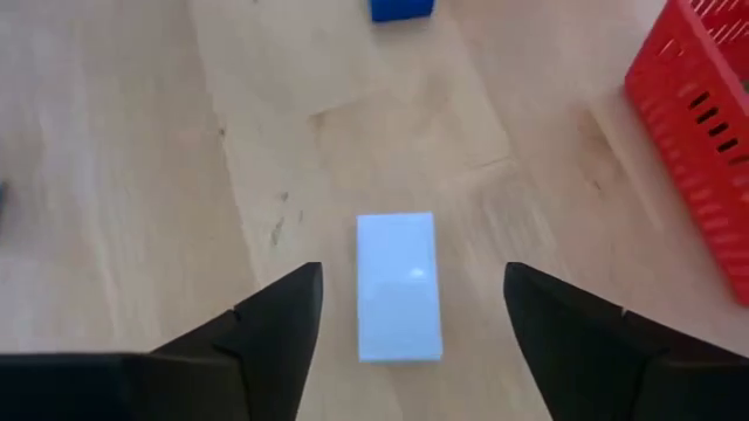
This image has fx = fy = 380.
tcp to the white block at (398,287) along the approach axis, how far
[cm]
The white block at (398,287): 4.1 cm.

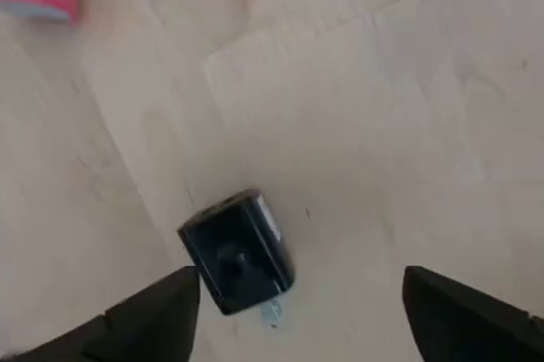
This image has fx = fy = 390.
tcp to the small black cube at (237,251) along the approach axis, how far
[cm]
The small black cube at (237,251): 3.6 cm.

